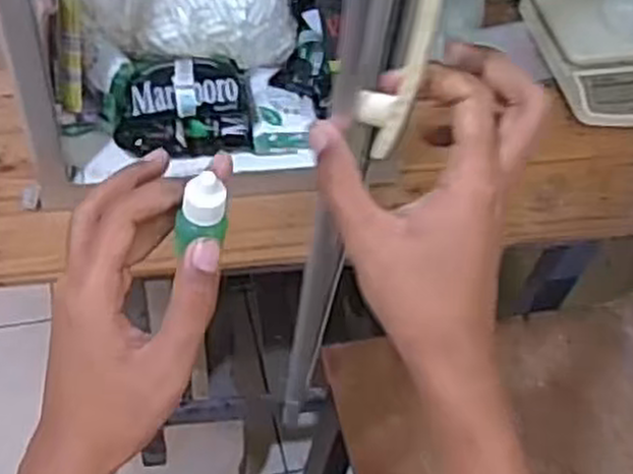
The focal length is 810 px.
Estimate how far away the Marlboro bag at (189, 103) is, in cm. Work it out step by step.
Edge pixels: (109, 108), (252, 109)
Actual size ~ 14.1 cm
Apparent size = sqrt((252 - 109)**2 + (109 - 108)**2) = 143 px
Depth = focal length * actual size / apparent size = 810 * 14.1 / 143 = 79.9 cm
